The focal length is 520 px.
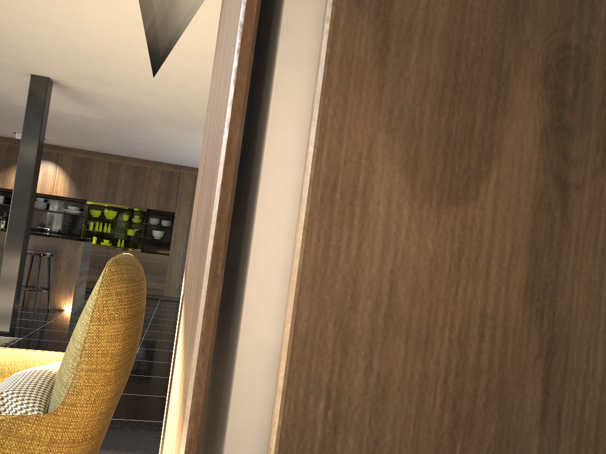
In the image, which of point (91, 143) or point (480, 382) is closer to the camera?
point (480, 382)

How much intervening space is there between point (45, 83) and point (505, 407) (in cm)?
605

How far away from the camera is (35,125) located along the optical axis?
5446 mm

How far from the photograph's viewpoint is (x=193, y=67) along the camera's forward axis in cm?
459

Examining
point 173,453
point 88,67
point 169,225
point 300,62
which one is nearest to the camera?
point 300,62

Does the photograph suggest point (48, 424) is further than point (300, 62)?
Yes

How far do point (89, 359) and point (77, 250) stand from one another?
652cm

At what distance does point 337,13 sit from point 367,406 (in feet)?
0.96

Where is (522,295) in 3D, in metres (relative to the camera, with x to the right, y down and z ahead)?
(0.18, 0.05, 0.42)

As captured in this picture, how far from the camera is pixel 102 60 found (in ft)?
15.5

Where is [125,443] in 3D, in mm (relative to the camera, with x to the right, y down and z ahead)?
(-996, 1175, 2948)

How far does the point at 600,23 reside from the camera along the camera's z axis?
44cm

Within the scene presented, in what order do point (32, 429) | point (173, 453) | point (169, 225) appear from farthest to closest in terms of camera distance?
point (169, 225) > point (32, 429) > point (173, 453)

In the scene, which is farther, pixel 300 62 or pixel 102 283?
pixel 102 283

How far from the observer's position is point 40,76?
5.47 metres

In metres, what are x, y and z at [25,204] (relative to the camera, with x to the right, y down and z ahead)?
(-2.86, -0.30, 5.41)

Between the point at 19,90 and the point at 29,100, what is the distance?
987 mm

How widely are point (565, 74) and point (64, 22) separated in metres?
4.32

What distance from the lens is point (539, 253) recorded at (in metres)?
0.42

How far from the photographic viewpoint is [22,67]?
17.2 feet

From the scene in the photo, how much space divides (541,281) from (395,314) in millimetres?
128

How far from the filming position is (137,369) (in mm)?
4627

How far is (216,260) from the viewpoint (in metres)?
0.38
